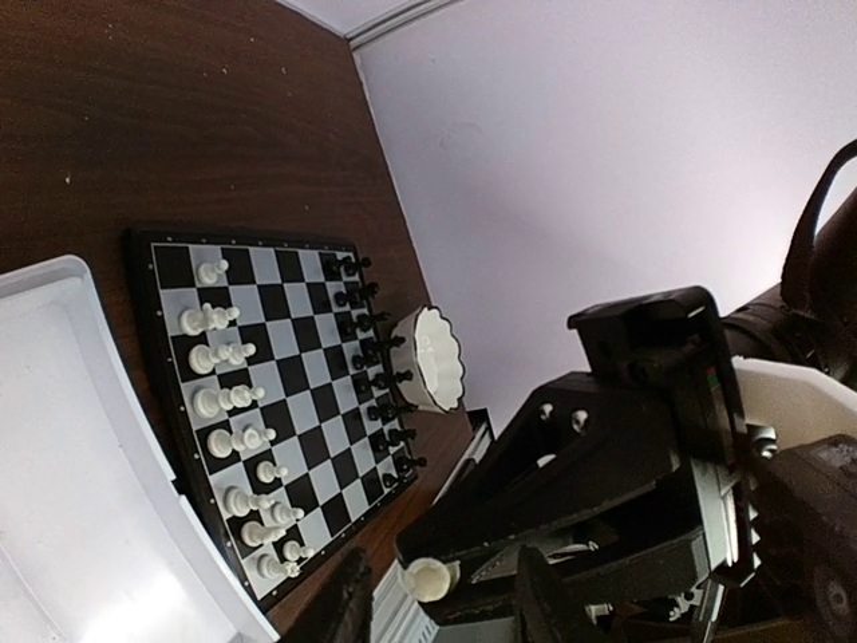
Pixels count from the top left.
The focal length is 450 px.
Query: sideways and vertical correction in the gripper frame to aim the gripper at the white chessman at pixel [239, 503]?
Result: left by 13.9 cm / down by 12.9 cm
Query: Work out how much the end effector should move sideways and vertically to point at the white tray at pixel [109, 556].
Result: left by 18.9 cm / down by 10.5 cm
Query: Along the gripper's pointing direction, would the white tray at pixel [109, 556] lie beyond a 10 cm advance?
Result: no
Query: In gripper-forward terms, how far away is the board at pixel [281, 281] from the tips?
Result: 29.4 cm
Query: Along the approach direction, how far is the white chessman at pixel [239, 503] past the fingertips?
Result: 13.6 cm
